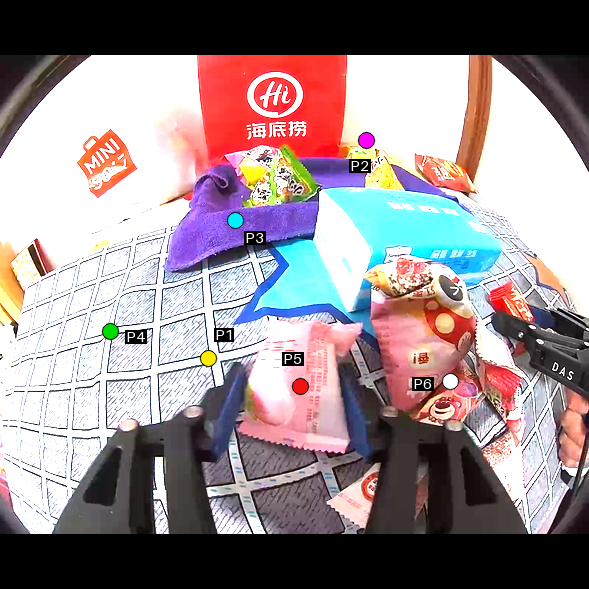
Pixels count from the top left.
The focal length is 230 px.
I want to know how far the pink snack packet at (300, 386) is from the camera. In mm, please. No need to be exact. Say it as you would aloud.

Ninety-five millimetres.

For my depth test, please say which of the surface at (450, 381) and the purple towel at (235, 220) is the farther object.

The purple towel at (235, 220).

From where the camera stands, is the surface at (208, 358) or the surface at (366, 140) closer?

The surface at (208, 358).

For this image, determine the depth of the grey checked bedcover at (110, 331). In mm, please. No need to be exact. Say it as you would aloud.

One hundred thirty-six millimetres.

